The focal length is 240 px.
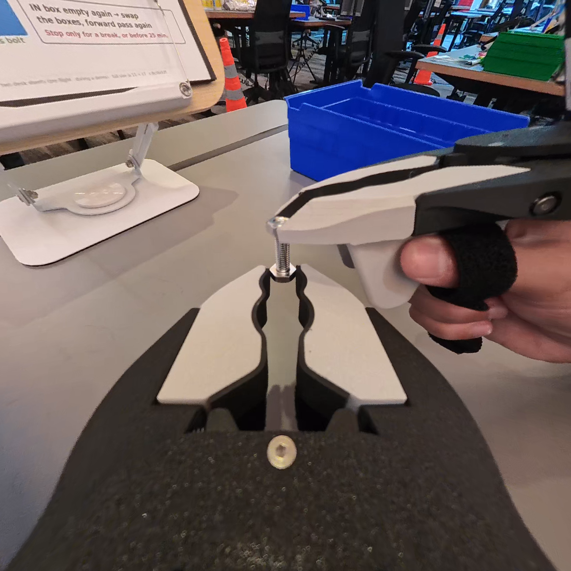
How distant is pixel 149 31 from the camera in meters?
0.230

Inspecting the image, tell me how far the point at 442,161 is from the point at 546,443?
21.4cm

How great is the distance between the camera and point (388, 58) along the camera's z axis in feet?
5.165

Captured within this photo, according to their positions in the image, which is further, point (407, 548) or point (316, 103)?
point (316, 103)

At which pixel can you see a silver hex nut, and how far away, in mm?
(280, 277), 132 mm

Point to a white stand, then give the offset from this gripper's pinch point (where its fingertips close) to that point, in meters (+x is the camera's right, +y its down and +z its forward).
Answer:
[92, 204], offset (-0.250, -0.096, 0.169)

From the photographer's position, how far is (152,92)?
0.732ft

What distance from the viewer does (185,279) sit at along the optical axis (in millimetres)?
255

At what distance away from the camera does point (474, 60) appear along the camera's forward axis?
1.286 m

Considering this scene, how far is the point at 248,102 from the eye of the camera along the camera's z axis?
2753mm

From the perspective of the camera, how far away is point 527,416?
7.28 inches

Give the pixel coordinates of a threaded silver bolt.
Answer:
[280, 247]

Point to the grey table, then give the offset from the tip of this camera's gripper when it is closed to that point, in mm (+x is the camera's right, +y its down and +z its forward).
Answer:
(92, 309), offset (-182, 32, 84)

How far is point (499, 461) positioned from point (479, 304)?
147 mm

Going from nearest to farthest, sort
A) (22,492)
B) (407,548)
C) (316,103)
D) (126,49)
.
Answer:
1. (407,548)
2. (22,492)
3. (126,49)
4. (316,103)

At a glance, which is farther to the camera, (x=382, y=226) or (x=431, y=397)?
(x=382, y=226)

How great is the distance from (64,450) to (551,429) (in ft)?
1.136

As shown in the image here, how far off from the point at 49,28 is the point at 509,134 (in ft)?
1.077

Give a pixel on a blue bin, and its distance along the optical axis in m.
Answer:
(386, 133), 0.281 m

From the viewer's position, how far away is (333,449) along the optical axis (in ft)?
0.161

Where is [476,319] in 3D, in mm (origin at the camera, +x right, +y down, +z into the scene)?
(108, 19, 135)

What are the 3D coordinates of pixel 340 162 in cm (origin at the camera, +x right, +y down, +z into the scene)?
(8.1, -17.9, 34.8)
